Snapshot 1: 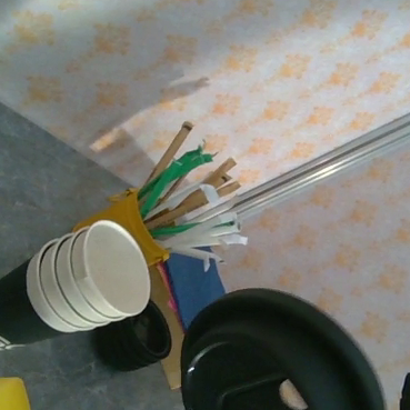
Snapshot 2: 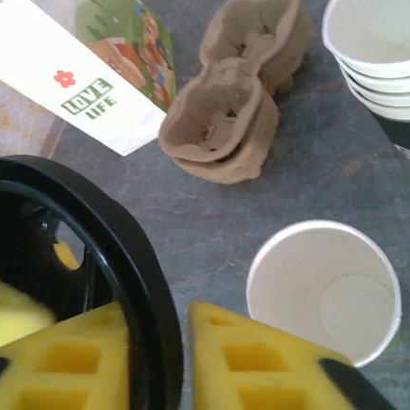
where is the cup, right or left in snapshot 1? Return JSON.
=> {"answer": "left"}
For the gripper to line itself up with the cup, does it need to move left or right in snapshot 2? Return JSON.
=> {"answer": "right"}
